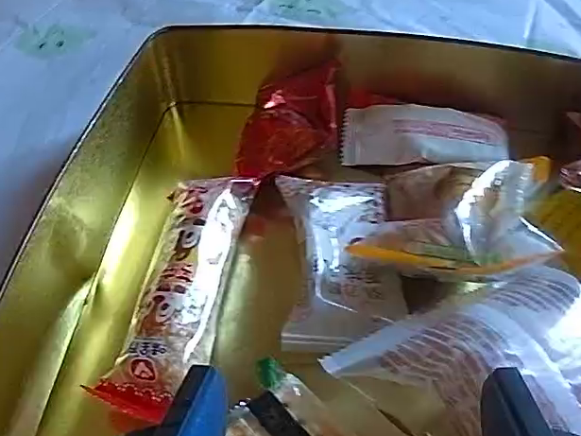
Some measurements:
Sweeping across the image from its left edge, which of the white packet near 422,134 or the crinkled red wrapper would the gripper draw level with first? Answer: the crinkled red wrapper
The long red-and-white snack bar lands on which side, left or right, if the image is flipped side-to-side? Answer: right
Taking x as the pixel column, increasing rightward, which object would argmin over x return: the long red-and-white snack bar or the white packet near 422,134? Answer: the long red-and-white snack bar
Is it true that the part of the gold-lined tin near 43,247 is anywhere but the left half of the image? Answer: no
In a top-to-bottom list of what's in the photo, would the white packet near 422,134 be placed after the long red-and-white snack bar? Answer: no
